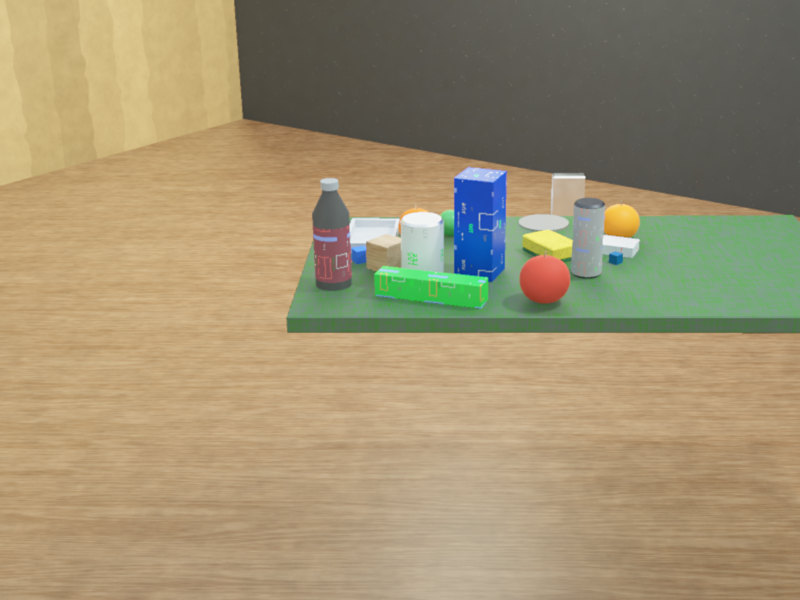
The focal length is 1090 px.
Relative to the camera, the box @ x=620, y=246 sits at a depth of 201 cm.
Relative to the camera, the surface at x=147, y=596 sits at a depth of 217 cm.
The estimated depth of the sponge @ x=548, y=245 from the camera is 199 cm.
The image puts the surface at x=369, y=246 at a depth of 196 cm.
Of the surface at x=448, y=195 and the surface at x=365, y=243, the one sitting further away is the surface at x=448, y=195.
